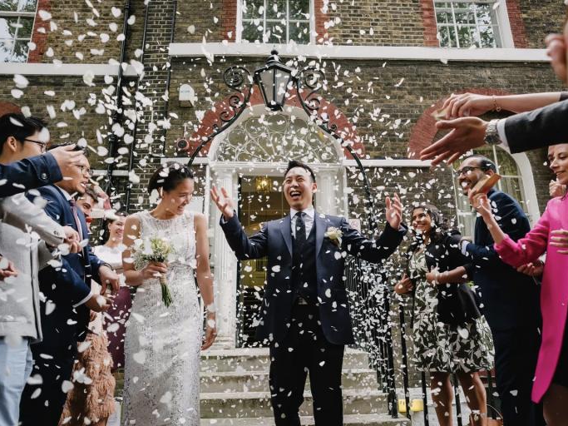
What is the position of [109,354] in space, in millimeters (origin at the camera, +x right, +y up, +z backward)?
(-1511, -1228, -3732)

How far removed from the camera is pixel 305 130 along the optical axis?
7.45 meters

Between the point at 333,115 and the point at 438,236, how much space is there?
11.7 feet

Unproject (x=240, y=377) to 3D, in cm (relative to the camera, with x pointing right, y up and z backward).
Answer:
(-47, -180, -470)

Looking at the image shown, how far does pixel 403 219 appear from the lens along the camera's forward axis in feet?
21.0

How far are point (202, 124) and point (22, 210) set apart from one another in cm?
473

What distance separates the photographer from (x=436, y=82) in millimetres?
7458

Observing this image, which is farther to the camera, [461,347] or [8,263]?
[461,347]

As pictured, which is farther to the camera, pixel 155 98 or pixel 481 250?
pixel 155 98

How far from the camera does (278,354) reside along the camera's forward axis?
2985mm

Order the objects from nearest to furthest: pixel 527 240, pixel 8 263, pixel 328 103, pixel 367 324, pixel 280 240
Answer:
pixel 8 263, pixel 527 240, pixel 280 240, pixel 367 324, pixel 328 103

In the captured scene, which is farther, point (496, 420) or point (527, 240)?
point (496, 420)

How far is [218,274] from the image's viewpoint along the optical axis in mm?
6574

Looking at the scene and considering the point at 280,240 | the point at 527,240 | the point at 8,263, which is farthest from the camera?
the point at 280,240

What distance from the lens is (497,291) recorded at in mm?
3069

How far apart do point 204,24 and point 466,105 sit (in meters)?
6.61

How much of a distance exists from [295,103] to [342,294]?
4.68 metres

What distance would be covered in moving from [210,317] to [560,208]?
2.49 meters

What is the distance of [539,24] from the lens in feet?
26.0

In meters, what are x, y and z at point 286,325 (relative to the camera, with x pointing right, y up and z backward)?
(0.02, -0.79, -2.99)

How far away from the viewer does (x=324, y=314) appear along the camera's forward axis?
3.02 meters

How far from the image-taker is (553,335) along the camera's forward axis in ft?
7.97

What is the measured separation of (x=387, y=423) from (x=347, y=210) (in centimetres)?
351
